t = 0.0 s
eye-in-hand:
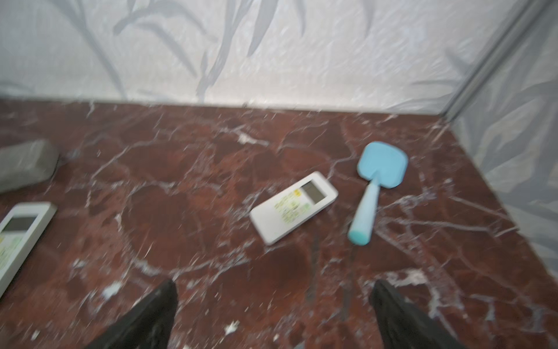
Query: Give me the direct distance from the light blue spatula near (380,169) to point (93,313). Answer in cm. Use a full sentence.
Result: As the crow flies, the light blue spatula near (380,169) to point (93,313) is 44.1 cm.
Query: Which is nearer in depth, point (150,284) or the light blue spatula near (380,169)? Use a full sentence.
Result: Depth-wise, of point (150,284) and the light blue spatula near (380,169), the nearer is point (150,284).
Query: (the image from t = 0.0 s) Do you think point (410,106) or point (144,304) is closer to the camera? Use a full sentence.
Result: Comparing point (410,106) with point (144,304), the nearer to the camera is point (144,304).
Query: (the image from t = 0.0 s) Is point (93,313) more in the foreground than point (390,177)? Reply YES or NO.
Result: YES.
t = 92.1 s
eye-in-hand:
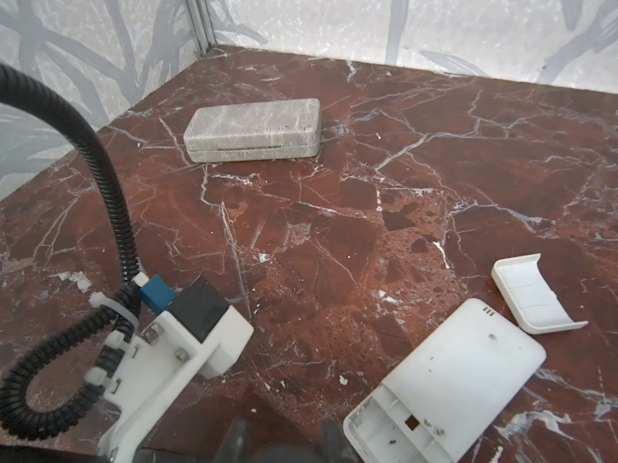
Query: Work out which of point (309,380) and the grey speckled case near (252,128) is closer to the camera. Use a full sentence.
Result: From the camera's viewpoint, the closer of point (309,380) and the grey speckled case near (252,128) is point (309,380).
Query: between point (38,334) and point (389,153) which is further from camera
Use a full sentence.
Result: For point (38,334) versus point (389,153), the deeper object is point (389,153).
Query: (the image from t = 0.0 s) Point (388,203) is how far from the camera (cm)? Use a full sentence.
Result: From the lens, point (388,203) is about 31.4 cm away.
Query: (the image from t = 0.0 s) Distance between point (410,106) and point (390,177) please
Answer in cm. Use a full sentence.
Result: The distance of point (410,106) from point (390,177) is about 26.6 cm.
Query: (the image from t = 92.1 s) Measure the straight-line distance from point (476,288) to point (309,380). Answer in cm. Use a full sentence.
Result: The Euclidean distance from point (476,288) to point (309,380) measures 14.6 cm.
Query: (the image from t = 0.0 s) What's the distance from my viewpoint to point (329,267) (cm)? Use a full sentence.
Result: The z-distance from the camera to point (329,267) is 26.0 cm.
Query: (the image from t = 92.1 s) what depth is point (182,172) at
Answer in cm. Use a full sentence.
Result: Seen from the camera, point (182,172) lies at a depth of 38.9 cm.
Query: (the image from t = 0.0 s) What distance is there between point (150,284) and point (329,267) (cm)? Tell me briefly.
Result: Straight-line distance, point (150,284) to point (329,267): 23.1 cm.
